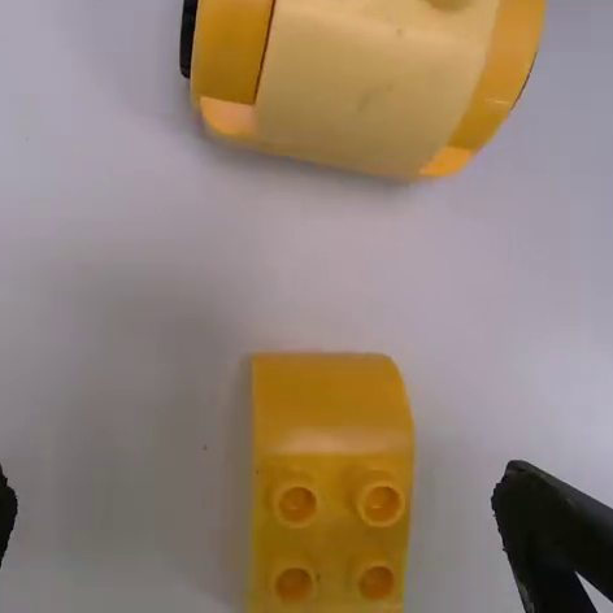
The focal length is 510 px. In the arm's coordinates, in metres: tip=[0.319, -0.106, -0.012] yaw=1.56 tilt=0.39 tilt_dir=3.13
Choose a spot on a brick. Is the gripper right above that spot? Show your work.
Brick: at (333, 438)
Going straight down, the gripper lands at: (251, 490)
Offset right in the picture: about 0.016 m
Offset up in the picture: about 0.009 m
Picture right, in the arm's axes = (cos(yaw), sin(yaw)) = (cos(1.56), sin(1.56)) = (0.011, 1.000)
Picture up, in the arm's axes = (-sin(yaw), cos(yaw)) = (-1.000, 0.011)
Move = offset right * picture right + offset up * picture up = 0.016 * (0.011, 1.000) + 0.009 * (-1.000, 0.011) = (-0.009, 0.016) m
New position = tip + move = (0.319, -0.106) + (-0.009, 0.016) = (0.310, -0.090) m
Distance to move = sqrt((-0.009)^2 + 0.016^2) = 0.018 m
Lined up (within 0.02 m)? 0.018 < 0.02, so yes
